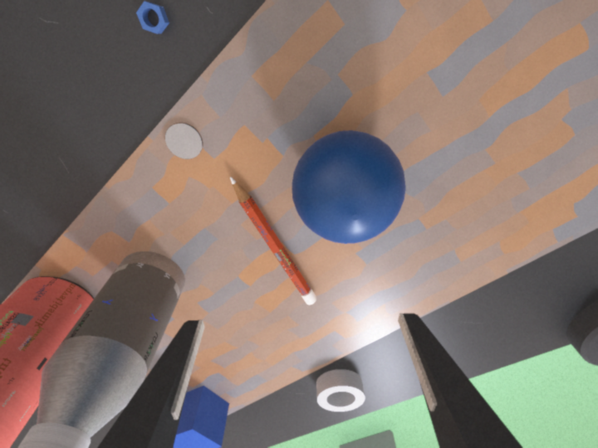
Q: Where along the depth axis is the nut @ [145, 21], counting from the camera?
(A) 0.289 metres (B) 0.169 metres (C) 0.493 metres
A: (B)
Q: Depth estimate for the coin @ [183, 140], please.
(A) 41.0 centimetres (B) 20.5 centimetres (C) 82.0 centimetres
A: (B)
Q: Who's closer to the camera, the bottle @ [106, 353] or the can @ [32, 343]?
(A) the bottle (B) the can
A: (A)
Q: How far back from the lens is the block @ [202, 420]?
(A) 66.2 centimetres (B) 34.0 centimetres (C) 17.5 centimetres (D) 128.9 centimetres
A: (B)
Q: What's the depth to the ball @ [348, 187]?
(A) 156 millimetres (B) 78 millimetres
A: (A)
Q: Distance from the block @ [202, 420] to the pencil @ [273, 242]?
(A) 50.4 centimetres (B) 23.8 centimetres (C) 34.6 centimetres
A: (B)
